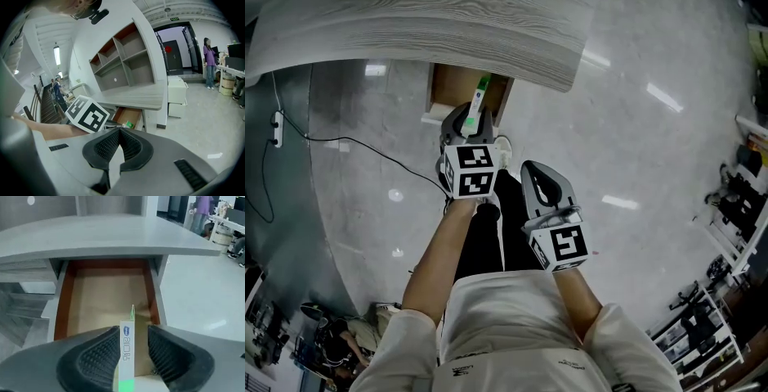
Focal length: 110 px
1. Please determine whether the point at [44, 251] is closer to the camera than the point at [68, 324].
Yes
2. How far does the camera sit from the drawer seen at [105, 297] in millimeters?
237 mm
3. What's the depth to the point at [51, 259] in millimeters?
172 mm
4. How distant is the drawer seen at [105, 297] from the point at [60, 211] in millimeters?
479 mm
5. depth from camera for the point at [60, 211]
Use millimeters.
382 mm
